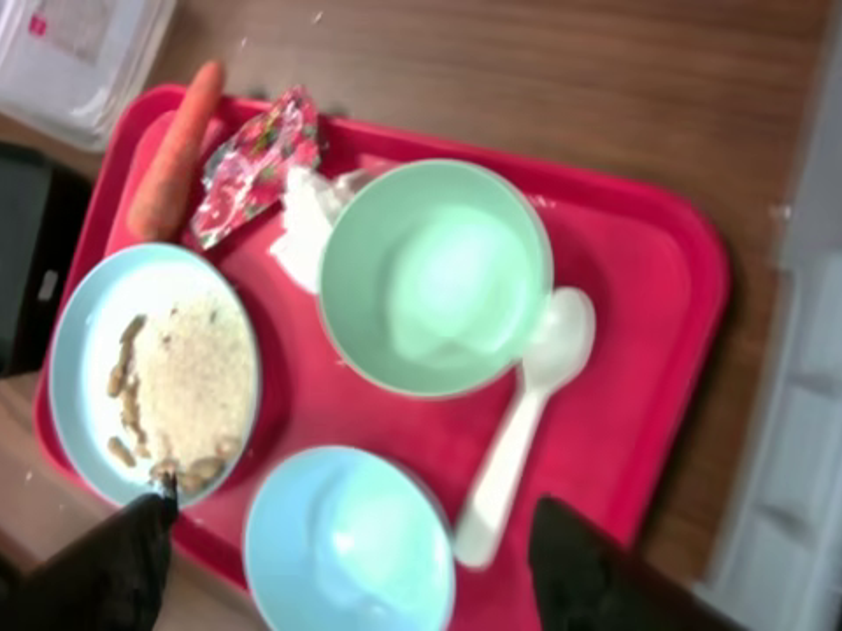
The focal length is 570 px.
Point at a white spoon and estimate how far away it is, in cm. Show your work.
Pixel: (558, 349)
Opposite edges: (459, 560), (584, 295)
Size in the image = sqrt((584 - 459)^2 + (560 - 295)^2) = 293 px
True size: about 15.4 cm
Depth = focal length * true size / size in the image = 570 * 15.4 / 293 = 30.0 cm
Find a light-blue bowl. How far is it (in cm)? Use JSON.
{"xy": [348, 545], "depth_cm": 33.7}
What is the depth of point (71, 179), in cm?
42.7
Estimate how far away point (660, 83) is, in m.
0.292
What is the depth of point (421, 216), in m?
0.325
